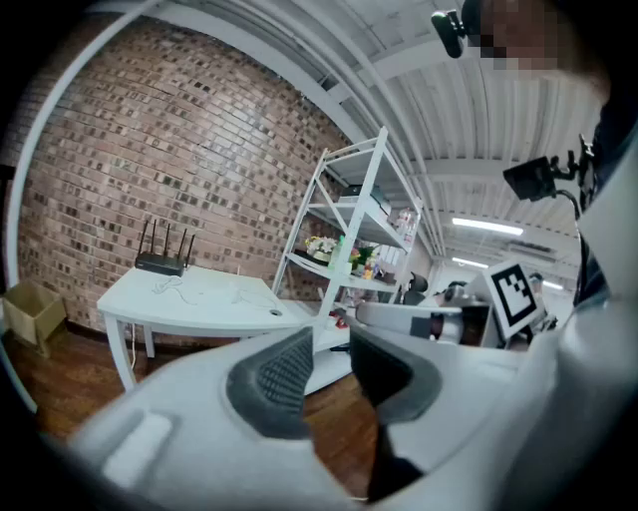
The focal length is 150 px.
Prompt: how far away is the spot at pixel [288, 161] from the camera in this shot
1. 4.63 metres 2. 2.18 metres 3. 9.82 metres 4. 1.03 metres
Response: 4. 1.03 metres

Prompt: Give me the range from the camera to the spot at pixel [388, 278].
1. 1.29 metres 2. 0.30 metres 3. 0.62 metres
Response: 1. 1.29 metres

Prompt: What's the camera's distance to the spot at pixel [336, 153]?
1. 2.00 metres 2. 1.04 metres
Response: 2. 1.04 metres

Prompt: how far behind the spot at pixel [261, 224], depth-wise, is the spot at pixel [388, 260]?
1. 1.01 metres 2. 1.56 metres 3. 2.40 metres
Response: 2. 1.56 metres

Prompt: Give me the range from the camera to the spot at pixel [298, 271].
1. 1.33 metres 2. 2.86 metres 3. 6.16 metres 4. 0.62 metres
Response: 1. 1.33 metres

